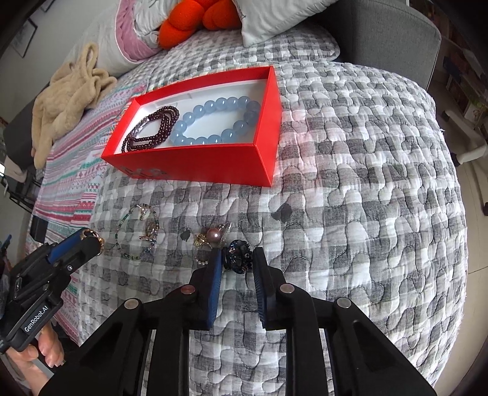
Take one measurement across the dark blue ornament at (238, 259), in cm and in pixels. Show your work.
Actual size ≈ 2.4 cm
Opposite edges: (238, 239), (238, 273)
Apparent size = 273 - 239 = 34 px
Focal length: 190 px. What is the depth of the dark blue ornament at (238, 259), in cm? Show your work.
Distance = focal length * actual size / apparent size = 190 * 2.4 / 34 = 13.4 cm
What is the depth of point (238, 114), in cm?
14.1
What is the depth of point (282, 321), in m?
0.07
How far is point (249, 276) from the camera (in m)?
0.13
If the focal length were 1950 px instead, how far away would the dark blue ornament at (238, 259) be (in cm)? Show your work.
Distance = focal length * actual size / apparent size = 1950 * 2.4 / 34 = 137.6 cm
